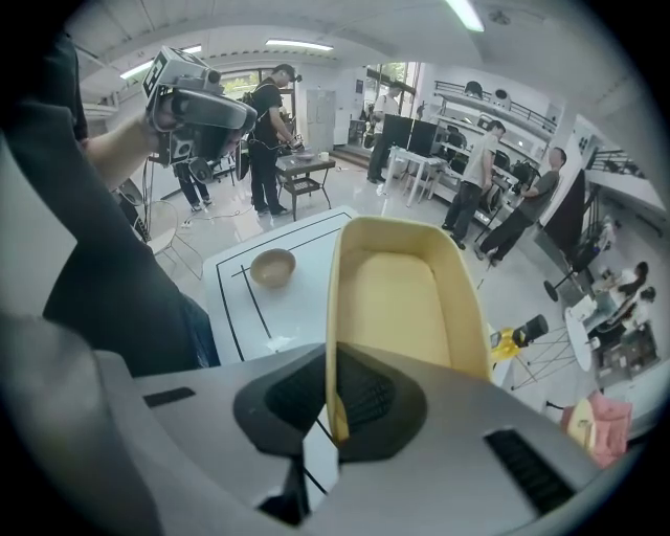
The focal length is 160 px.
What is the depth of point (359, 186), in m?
2.64
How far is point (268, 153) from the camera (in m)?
1.35
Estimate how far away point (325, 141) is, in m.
3.84
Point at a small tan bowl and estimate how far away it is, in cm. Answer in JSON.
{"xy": [273, 268], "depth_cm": 41.8}
